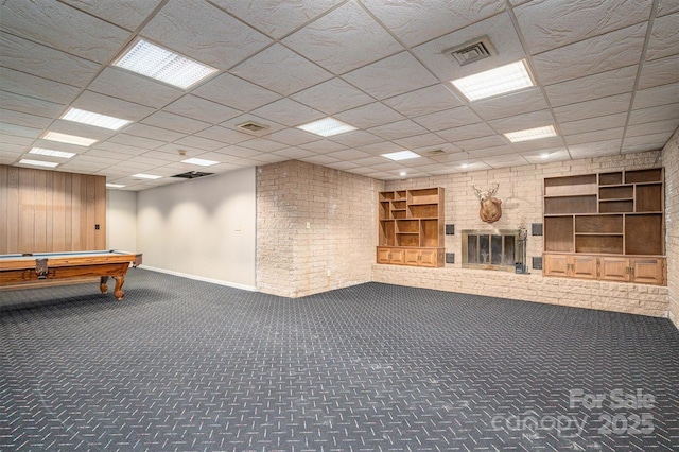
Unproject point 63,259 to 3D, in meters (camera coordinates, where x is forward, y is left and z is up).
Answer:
(5.38, 4.57, -0.55)

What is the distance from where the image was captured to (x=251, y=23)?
7.36 ft

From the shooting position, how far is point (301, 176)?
674cm

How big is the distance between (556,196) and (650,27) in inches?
192

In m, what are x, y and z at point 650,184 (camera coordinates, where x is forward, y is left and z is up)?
(5.65, -5.41, 0.73)

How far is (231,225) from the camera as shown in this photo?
773 centimetres

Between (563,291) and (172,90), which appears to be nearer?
(172,90)

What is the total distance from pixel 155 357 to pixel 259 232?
3870mm

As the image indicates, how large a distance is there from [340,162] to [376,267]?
10.3 feet

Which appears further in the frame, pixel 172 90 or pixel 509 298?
pixel 509 298

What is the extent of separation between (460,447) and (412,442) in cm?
30

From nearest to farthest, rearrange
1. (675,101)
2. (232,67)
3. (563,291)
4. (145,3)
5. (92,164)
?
(145,3) < (232,67) < (675,101) < (563,291) < (92,164)

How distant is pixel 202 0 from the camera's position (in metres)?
2.01

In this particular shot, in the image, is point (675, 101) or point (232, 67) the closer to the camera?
point (232, 67)

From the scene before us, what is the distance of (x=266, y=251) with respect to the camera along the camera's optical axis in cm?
696

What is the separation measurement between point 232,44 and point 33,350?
12.9ft

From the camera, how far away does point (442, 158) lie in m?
6.25

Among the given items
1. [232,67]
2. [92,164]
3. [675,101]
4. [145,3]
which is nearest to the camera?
[145,3]

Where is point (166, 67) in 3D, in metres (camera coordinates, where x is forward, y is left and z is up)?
(2.88, 1.54, 1.40)

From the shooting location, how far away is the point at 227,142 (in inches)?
206

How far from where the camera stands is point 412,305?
592 centimetres

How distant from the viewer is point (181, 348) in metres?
3.71

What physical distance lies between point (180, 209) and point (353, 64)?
8.14 meters
